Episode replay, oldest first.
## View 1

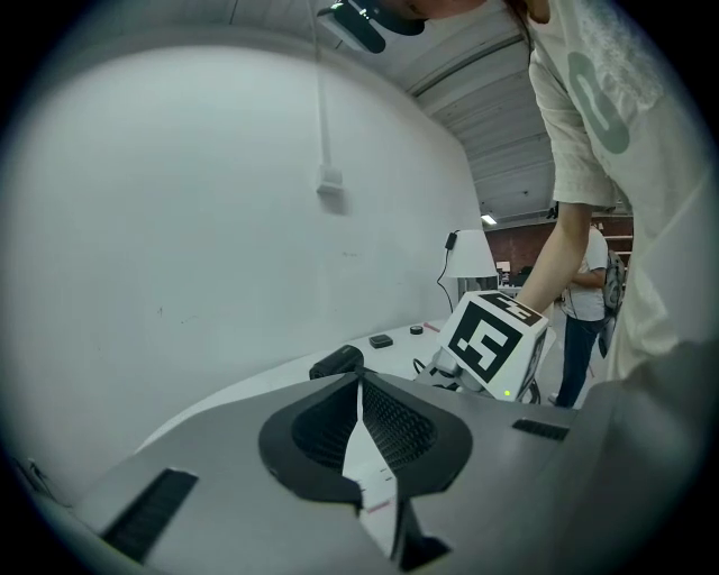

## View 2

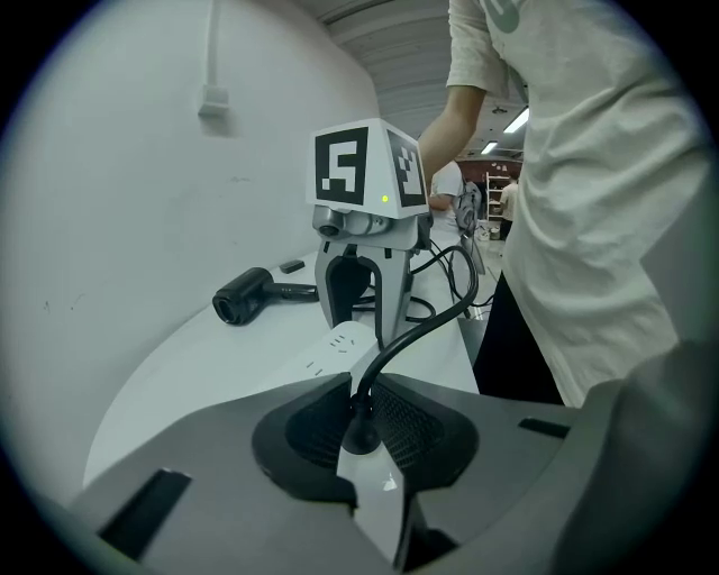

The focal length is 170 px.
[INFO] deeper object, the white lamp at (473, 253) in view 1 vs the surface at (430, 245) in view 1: The surface at (430, 245) in view 1.
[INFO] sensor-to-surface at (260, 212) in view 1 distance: 420 mm.
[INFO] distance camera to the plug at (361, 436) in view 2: 88 mm.
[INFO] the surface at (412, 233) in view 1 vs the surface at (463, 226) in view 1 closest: The surface at (412, 233) in view 1.
